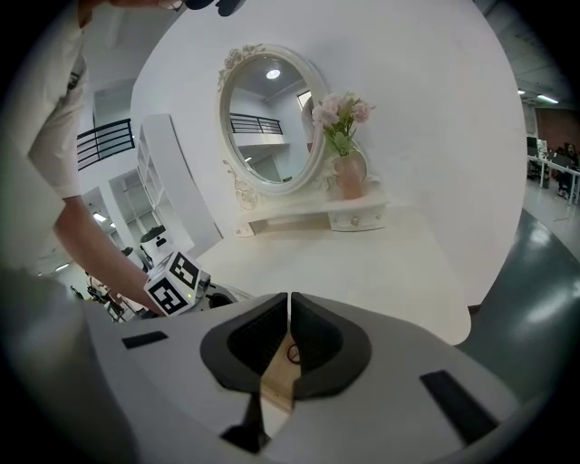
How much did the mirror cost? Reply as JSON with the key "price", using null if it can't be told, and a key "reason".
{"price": null, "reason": "The photo doesn't show what the mirror cost."}
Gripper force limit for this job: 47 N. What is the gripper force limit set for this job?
The gripper force limit is 47 N.
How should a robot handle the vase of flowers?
Grip the vase gently around its body and keep it upright, without squeezing the petals.
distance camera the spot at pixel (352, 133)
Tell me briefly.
Somewhere near 11.8 inches.
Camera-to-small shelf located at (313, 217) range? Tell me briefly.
Close to 23.0 inches.
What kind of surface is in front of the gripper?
It is a mostly bare, pale tabletop of a dressing table set against a white wall.
